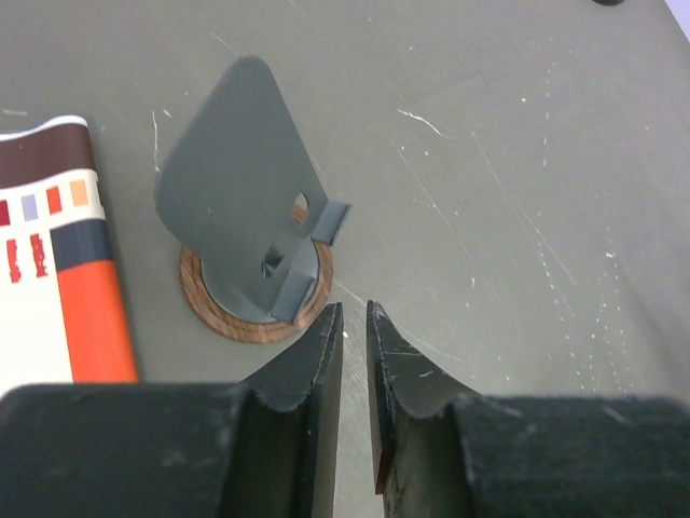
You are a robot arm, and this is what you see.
point 636,335 observed depth ... 0.38 m
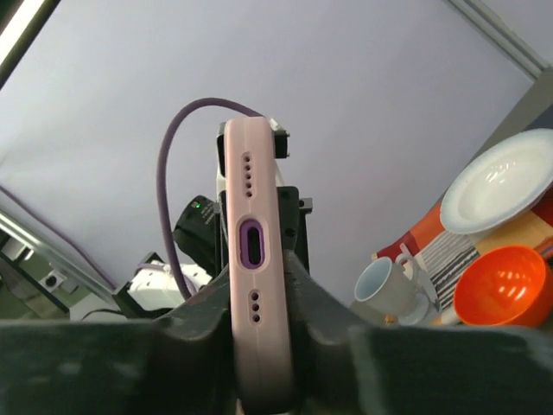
point 37,136 observed depth ... 0.78 m
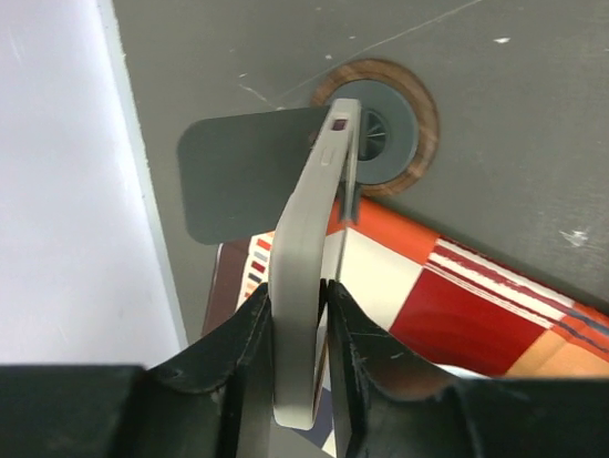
point 307,388 observed depth ... 0.12 m
